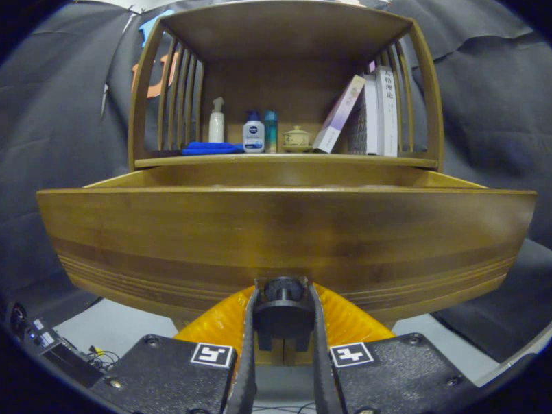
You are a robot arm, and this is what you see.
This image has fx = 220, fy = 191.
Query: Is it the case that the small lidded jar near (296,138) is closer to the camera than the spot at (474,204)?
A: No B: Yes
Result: A
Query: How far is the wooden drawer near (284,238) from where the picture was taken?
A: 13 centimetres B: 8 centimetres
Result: A
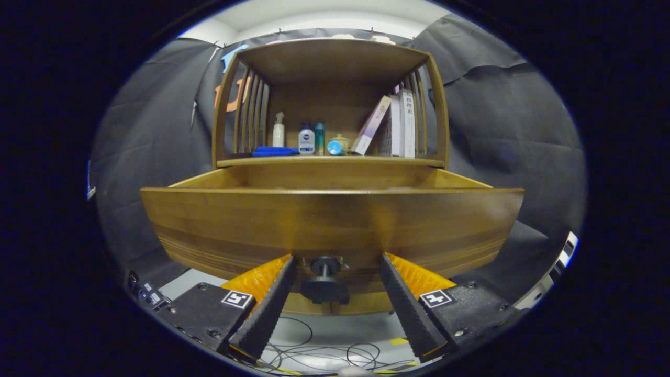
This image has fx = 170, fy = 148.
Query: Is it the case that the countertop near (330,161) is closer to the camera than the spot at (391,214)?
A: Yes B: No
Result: B
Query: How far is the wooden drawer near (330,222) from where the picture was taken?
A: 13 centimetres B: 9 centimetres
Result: A
